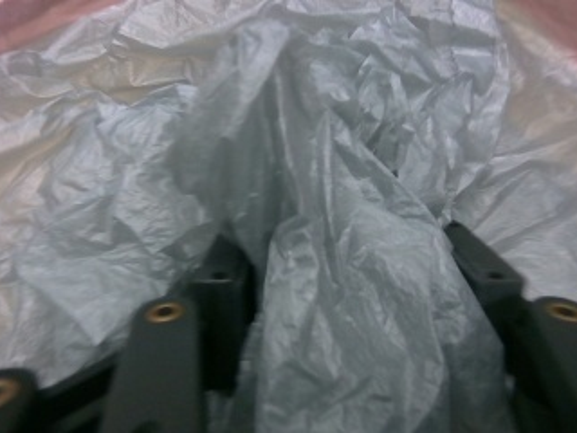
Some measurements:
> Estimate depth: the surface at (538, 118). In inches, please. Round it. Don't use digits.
Five inches
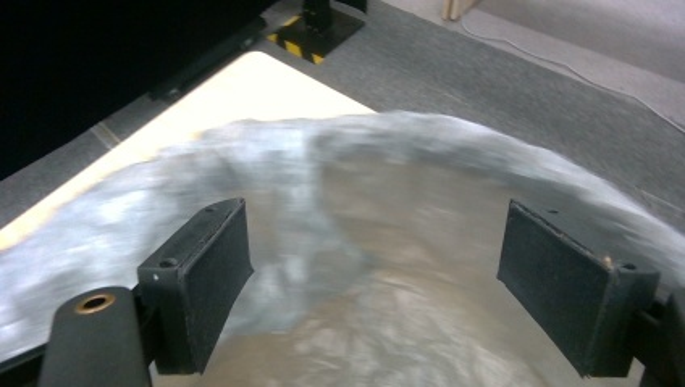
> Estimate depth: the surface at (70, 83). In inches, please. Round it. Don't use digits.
Forty-five inches
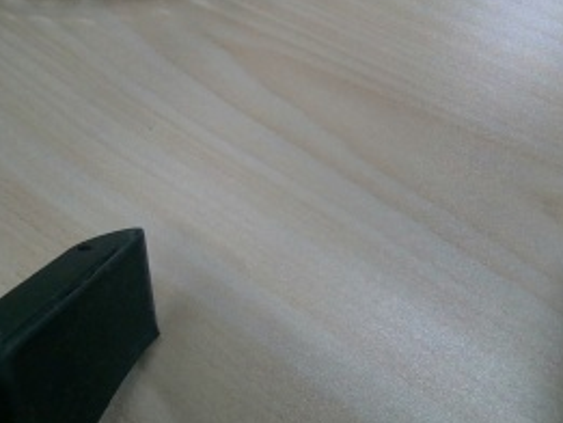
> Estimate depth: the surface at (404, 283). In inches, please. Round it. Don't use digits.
Four inches
